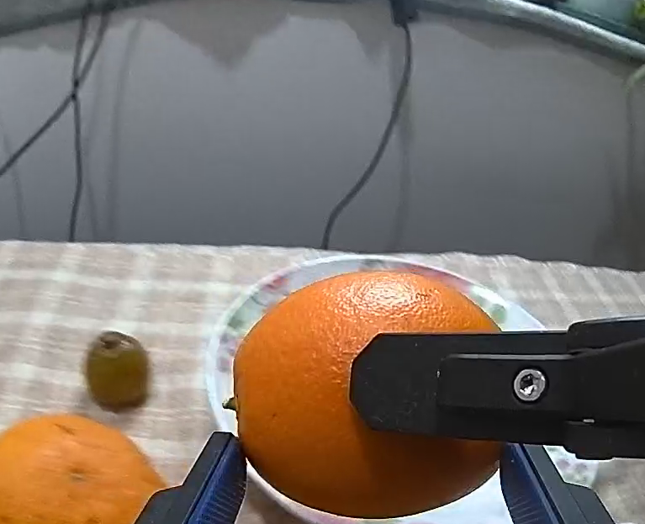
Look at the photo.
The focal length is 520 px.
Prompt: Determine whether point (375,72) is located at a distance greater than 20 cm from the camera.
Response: yes

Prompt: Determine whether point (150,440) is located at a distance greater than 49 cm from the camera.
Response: no

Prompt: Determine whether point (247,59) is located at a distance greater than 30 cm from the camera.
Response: yes

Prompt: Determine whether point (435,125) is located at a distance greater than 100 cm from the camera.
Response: no

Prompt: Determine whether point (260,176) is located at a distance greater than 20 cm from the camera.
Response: yes

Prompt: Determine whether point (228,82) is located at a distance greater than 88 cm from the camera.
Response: no

